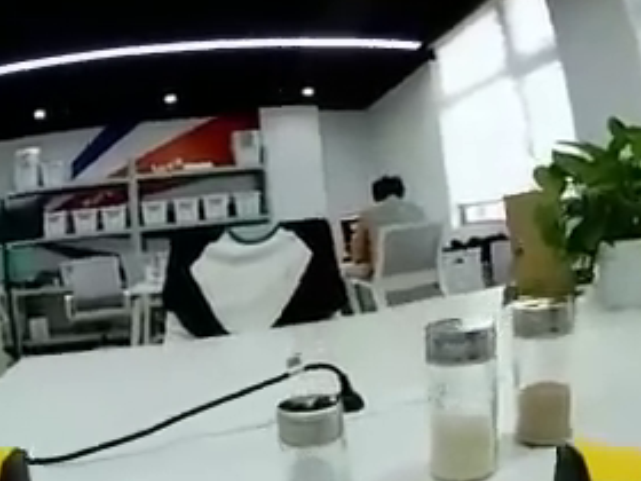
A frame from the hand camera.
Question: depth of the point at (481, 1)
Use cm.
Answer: Approx. 333cm.

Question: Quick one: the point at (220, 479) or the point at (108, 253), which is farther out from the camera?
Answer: The point at (108, 253).

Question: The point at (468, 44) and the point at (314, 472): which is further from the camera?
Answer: The point at (468, 44).

